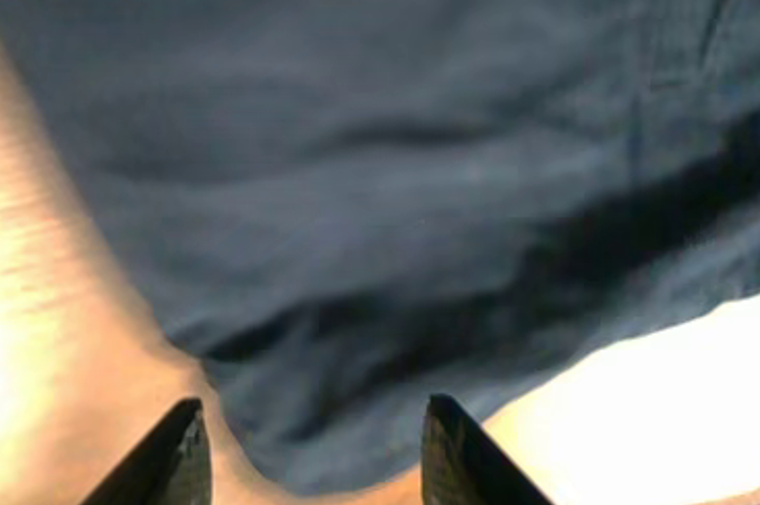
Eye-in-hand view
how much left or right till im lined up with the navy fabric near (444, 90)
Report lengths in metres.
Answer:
right 0.028 m
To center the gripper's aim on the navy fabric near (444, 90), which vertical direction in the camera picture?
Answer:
up
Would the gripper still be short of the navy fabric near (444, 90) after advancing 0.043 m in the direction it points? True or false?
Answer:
true
